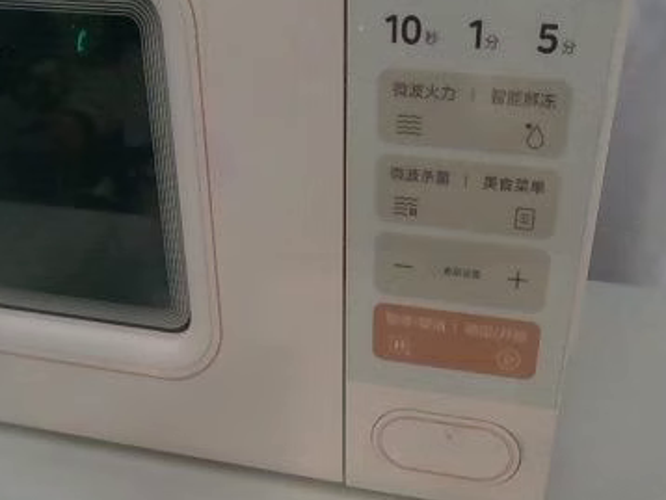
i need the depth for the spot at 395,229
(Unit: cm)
24.6 cm, roughly.
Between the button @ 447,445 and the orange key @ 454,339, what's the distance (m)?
Just about 0.046 m.
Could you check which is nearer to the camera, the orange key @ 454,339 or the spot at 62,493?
The orange key @ 454,339 is closer.
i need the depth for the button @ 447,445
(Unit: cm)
27.1 cm.
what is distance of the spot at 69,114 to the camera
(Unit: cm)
Around 27.5 cm.
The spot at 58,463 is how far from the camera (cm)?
Close to 32.9 cm.
